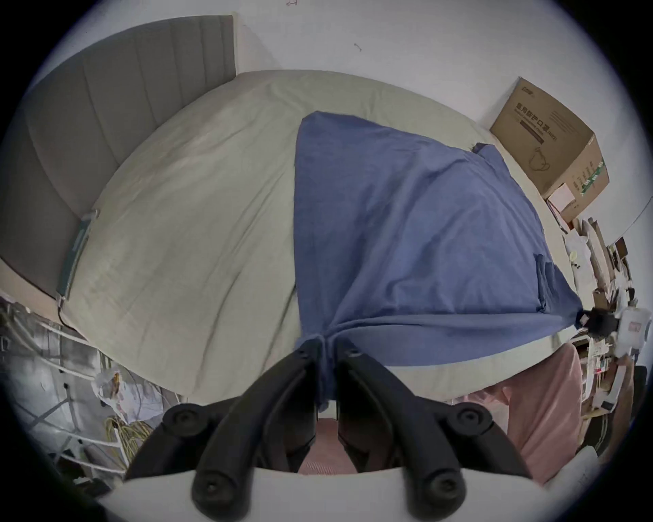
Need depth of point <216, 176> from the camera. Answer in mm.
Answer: Roughly 223 millimetres.
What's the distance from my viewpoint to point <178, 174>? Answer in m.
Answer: Roughly 0.219 metres.
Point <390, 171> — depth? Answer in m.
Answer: Roughly 0.266 metres.
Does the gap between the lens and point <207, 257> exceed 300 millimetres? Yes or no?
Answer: No.
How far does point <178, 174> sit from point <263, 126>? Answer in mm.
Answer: Roughly 175 millimetres.
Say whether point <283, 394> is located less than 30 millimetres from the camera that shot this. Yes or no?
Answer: No.
